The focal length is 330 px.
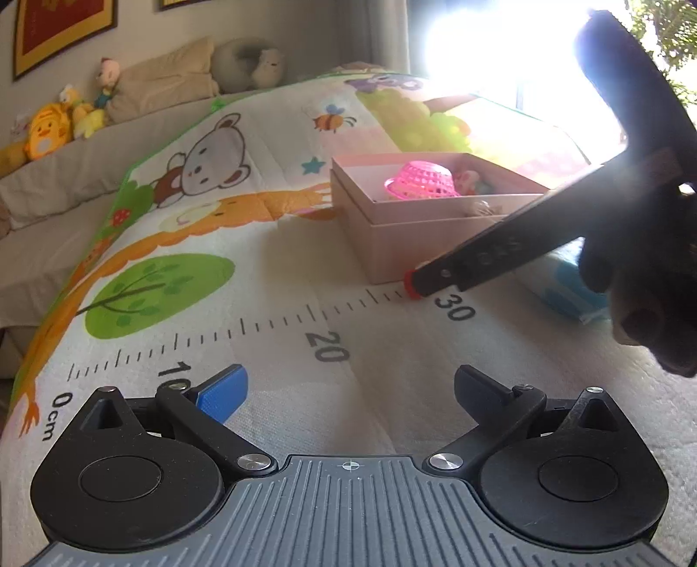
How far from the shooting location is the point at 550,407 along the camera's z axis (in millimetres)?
81

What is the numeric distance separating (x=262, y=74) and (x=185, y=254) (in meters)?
1.101

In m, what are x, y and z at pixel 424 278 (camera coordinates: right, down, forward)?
(0.040, -0.005, 0.173)

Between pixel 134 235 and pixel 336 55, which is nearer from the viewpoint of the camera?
pixel 134 235

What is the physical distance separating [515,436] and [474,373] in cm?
4.7

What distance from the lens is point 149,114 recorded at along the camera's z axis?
929mm

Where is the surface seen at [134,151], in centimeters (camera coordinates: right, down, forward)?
(-82.3, -52.0, 96.7)

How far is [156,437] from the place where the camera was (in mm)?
62

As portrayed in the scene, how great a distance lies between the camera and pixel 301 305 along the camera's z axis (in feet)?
0.795

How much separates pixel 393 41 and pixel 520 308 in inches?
36.61

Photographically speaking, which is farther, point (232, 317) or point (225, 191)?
point (225, 191)

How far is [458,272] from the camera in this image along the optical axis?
149 mm

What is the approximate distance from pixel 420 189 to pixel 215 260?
0.214 m

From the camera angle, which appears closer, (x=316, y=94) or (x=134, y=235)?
(x=134, y=235)

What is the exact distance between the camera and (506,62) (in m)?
2.102

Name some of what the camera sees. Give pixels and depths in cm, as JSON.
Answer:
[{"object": "pink box", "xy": [392, 244], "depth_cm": 24.5}]

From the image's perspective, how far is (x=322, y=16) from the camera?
1.063 meters

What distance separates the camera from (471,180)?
0.372 m
